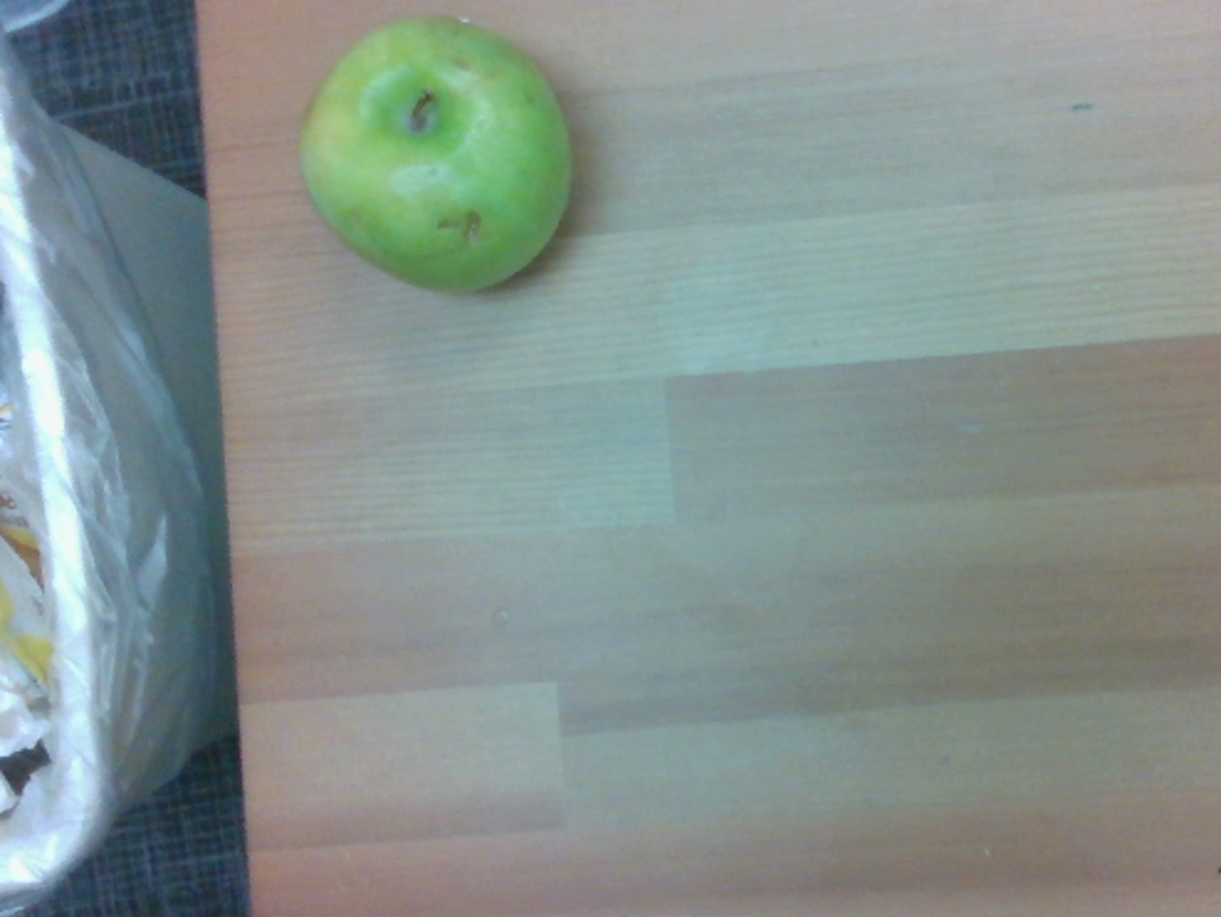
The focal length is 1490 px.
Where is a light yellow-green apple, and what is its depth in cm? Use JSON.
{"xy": [436, 152], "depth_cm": 38.6}
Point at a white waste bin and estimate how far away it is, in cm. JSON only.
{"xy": [72, 540], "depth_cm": 52.6}
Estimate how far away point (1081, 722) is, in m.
0.44
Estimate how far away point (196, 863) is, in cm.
93.5
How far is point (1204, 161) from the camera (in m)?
0.44
